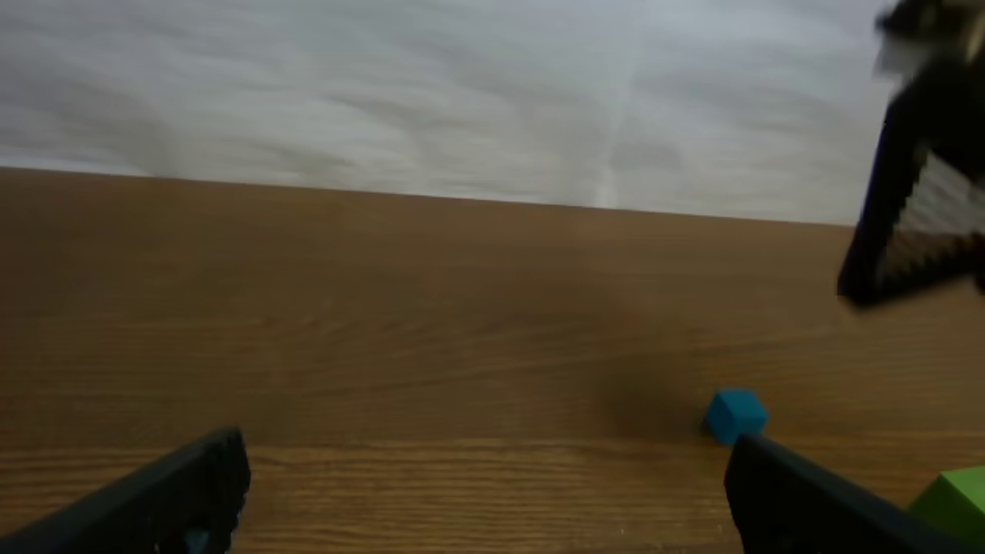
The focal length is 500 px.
How do I get my jaws over to the green cube at column 948, row 507? Need all three directions.
(A) left 201 mm; up 114 mm; forward 94 mm
(B) right 201 mm; down 114 mm; forward 94 mm
(C) right 201 mm; up 114 mm; forward 94 mm
(D) left 201 mm; down 114 mm; forward 94 mm
B
Operator check: the blue cube at column 736, row 416 left or right of TCP?
(A) left
(B) right
B
gripper pushed 150 mm where it points... still short of the blue cube at column 736, row 416?
(A) Yes
(B) No
A
